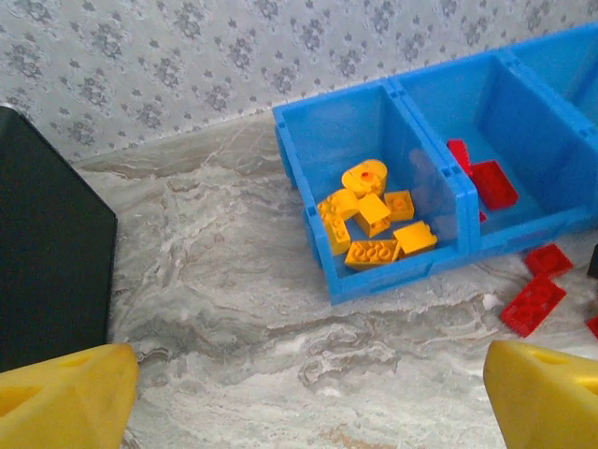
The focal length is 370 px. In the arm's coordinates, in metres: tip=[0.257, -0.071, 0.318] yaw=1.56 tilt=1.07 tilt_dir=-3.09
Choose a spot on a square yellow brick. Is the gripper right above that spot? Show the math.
Square yellow brick: pixel (416, 238)
Going straight down, the gripper lands: below the picture
Offset right in the picture ≈ 0.095 m
Offset up in the picture ≈ 0.207 m
Picture right, in the arm's axes = (cos(yaw), sin(yaw)) = (cos(1.56), sin(1.56)) = (0.011, 1.000)
Picture up, in the arm's axes = (-sin(yaw), cos(yaw)) = (-1.000, 0.011)
Move = offset right × picture right + offset up × picture up = 0.095 × (0.011, 1.000) + 0.207 × (-1.000, 0.011) = (-0.206, 0.097) m
Goal = tip + move = (0.257, -0.071) + (-0.206, 0.097) = (0.051, 0.026) m
Length of the move = √((-0.206)² + 0.097²) = 0.228 m
Lined up (within 0.02 m)? 0.228 ≥ 0.02, so no
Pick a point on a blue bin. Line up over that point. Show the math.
Blue bin: pixel (329, 133)
Going straight down, the gripper lands: below the picture
Offset right in the picture ≈ 0.003 m
Offset up in the picture ≈ 0.366 m
Picture right, in the arm's axes = (cos(yaw), sin(yaw)) = (cos(1.56), sin(1.56)) = (0.011, 1.000)
Picture up, in the arm's axes = (-sin(yaw), cos(yaw)) = (-1.000, 0.011)
Move = offset right × picture right + offset up × picture up = 0.003 × (0.011, 1.000) + 0.366 × (-1.000, 0.011) = (-0.366, 0.007) m
Goal = tip + move = (0.257, -0.071) + (-0.366, 0.007) = (-0.109, -0.064) m
Length of the move = √((-0.366)² + 0.007²) = 0.366 m
Lined up before the move (within 0.02 m)? 0.366 ≥ 0.02, so no
